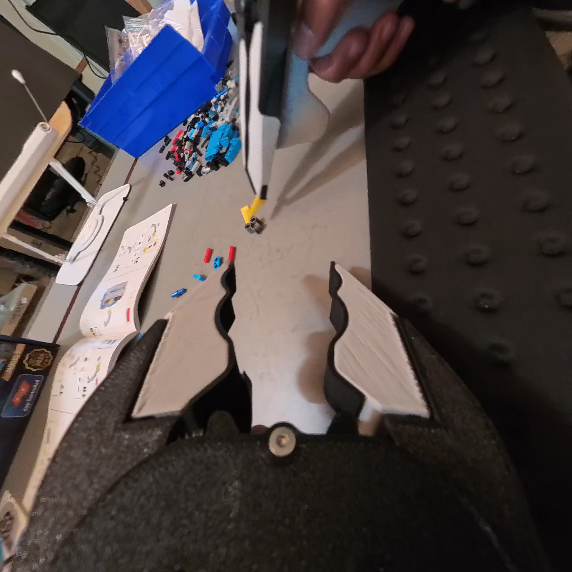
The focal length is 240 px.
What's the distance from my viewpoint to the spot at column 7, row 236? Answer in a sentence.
Seen from the camera, the spot at column 7, row 236 lies at a depth of 14.9 inches.
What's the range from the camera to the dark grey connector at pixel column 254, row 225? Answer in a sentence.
The dark grey connector at pixel column 254, row 225 appears at a camera distance of 8.8 inches.
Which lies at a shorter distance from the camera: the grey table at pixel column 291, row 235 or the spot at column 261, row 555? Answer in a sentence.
Comparing the grey table at pixel column 291, row 235 with the spot at column 261, row 555, the nearer to the camera is the spot at column 261, row 555.
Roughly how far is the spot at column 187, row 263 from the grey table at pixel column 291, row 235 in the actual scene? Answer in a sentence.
The spot at column 187, row 263 and the grey table at pixel column 291, row 235 are 5.4 inches apart.
